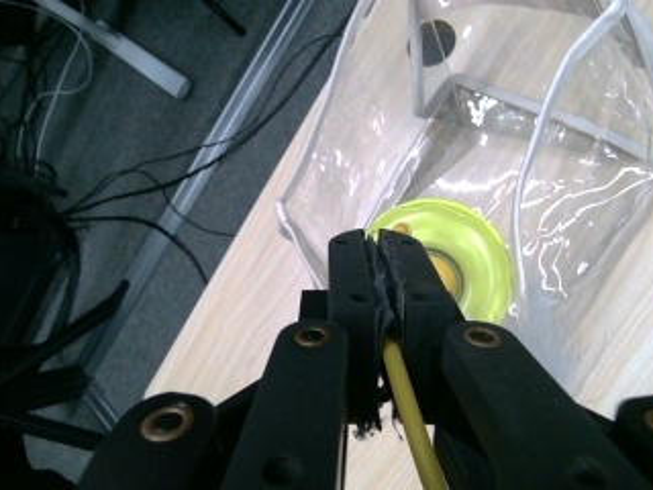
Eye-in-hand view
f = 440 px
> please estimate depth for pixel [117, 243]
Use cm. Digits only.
152.9
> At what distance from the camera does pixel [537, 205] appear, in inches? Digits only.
15.7
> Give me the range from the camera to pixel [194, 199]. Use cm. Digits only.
139.8
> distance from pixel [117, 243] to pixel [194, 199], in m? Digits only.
0.361
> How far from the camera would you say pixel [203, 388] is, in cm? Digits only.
53.8
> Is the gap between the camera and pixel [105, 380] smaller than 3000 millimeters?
Yes
